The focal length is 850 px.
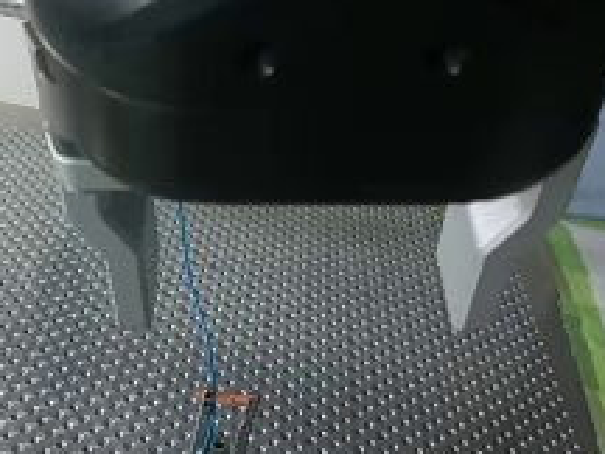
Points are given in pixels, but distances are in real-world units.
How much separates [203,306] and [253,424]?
0.506 feet

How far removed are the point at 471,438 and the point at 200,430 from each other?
232mm

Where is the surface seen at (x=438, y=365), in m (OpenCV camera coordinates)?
(0.126, 0.129, 0.797)

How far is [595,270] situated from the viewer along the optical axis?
3.326 feet

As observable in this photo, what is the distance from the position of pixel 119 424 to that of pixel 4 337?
0.447 ft

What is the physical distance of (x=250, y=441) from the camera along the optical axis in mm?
668

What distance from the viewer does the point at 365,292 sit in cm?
87.3

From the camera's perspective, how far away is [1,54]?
4.992 feet

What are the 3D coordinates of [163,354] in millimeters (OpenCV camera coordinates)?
(-120, 111, 727)

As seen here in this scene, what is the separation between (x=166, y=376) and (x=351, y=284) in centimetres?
25.0

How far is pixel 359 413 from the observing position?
2.360 feet

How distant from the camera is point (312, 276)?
88.0 cm

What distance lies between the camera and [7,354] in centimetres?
68.5

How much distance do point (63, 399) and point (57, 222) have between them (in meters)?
0.260

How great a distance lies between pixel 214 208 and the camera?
37.42 inches

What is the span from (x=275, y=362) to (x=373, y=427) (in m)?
0.104

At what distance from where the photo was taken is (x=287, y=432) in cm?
68.1

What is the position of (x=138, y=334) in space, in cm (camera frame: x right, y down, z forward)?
(-14.5, 9.5, 74.1)
